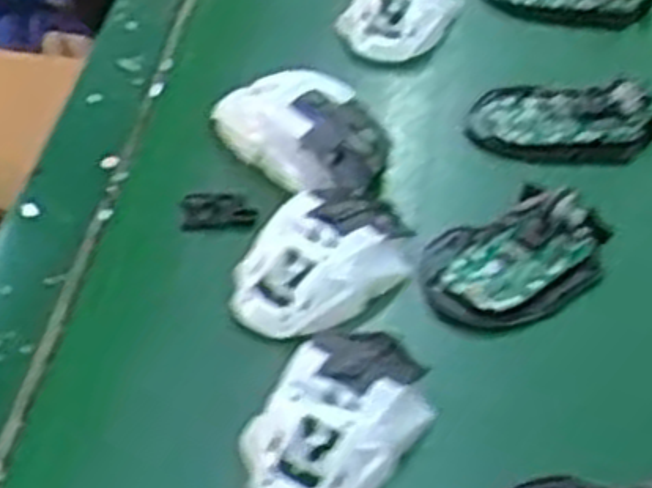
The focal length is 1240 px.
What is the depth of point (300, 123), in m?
0.714
